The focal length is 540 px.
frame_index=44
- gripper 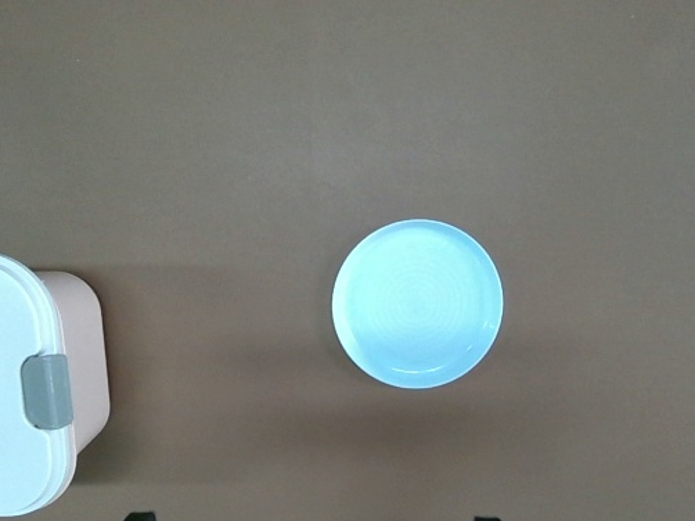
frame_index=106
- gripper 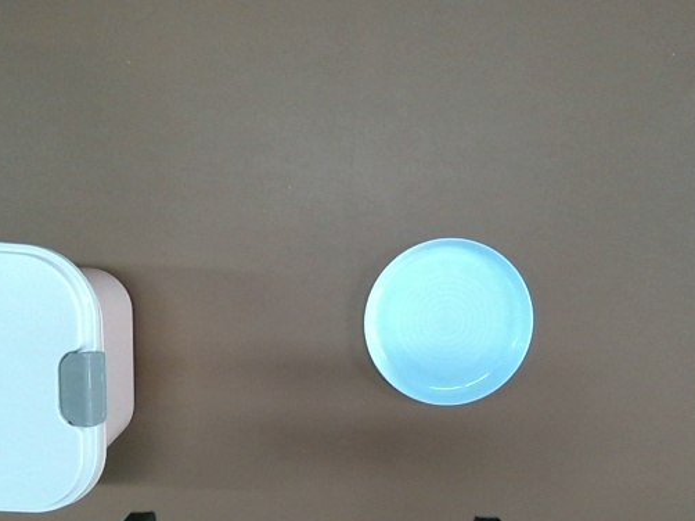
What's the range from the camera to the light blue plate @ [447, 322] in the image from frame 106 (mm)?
Looks like 598 millimeters.
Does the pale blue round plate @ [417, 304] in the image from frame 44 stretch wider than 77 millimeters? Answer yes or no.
Yes
